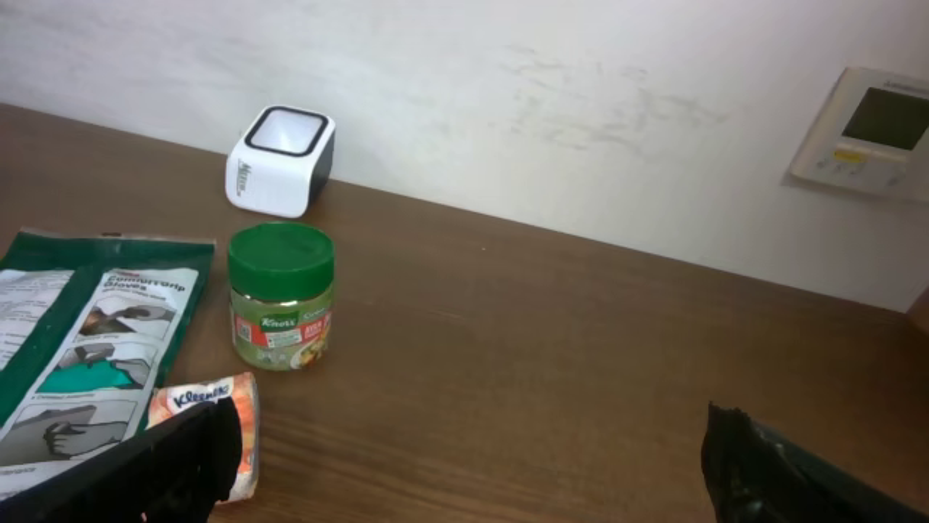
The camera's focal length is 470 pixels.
Operator: Which of the jar or the teal packet at <102, 292> would come nearer the other if slid rightward in the camera's view? Answer in JSON.
Robot: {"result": "the teal packet"}
Operator: If the image is turned a quarter turn clockwise, does the teal packet at <102, 292> end up higher or lower than the jar? Answer in JSON.
Robot: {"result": "higher"}
